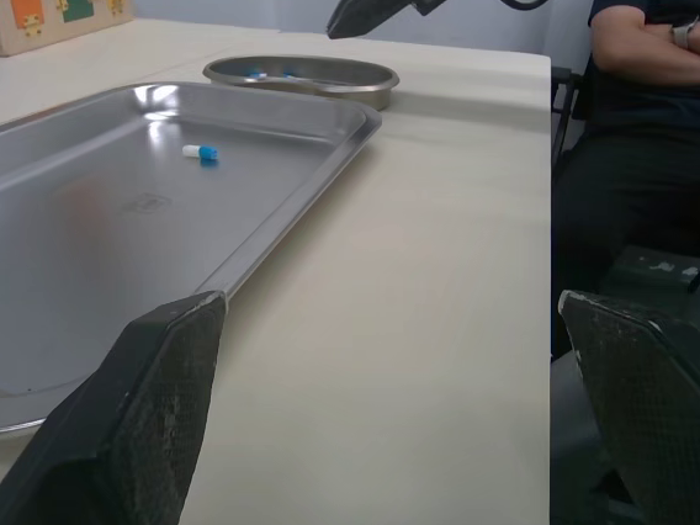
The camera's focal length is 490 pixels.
Is the person @ (659, 38) farther from the camera than the point at (435, 142)? -> Yes
How far is the point at (35, 179) from me, looking through this camera? Give it in millimetres. A rough figure will do. Tell me briefly. -> The point at (35, 179) sits about 278 millimeters away.
Depth to the point at (210, 308), please. Give it in millimetres. A rough figure will do. Tell me briefly. -> I'd estimate 92 millimeters.
Which is at a greater distance from the camera, the point at (643, 196) or the point at (411, 111)? Tell me briefly. -> The point at (643, 196) is deeper.
Give me the difference in range between the point at (643, 130) and the point at (271, 443), the first being farther. Give it in millimetres. A rough figure will do. Tell me briefly. -> The point at (643, 130) is farther by 828 millimeters.
Judging from the image, how far is the point at (210, 308) from the person @ (659, 38)? Give it in millimetres. A rough figure will do. Tell me briefly. -> About 1238 millimeters apart.
What's the distance between the point at (35, 179) and the point at (643, 130)? Give it in millimetres. A rough figure will do. Tell me briefly. -> Roughly 1059 millimeters in a straight line.
